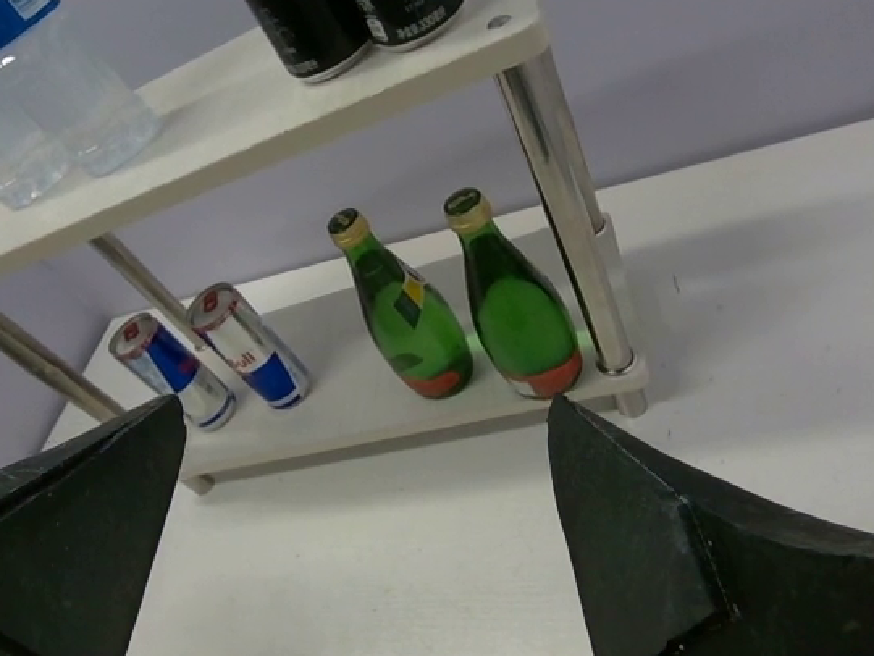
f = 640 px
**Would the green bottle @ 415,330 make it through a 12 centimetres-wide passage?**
Yep.

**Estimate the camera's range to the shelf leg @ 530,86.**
31.0 centimetres.

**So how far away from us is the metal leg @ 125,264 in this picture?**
67.3 centimetres.

